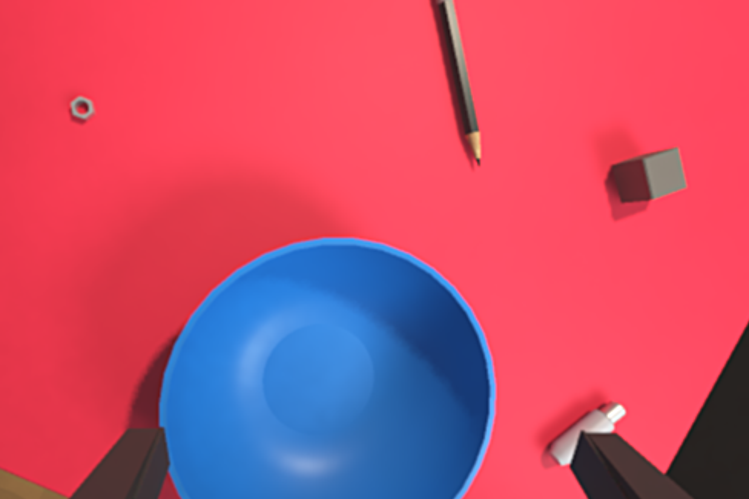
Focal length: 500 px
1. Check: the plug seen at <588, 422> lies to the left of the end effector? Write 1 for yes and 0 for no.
0
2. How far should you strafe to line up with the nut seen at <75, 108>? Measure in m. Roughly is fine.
That's 0.14 m to the left.
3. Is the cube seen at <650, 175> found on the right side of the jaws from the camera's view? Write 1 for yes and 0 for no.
1
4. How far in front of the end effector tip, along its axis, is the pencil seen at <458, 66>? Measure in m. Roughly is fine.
Around 0.22 m to go.
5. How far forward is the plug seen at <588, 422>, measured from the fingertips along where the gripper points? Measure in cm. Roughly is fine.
15 cm or so.
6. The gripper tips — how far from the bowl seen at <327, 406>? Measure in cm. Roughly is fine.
Distance is 18 cm.
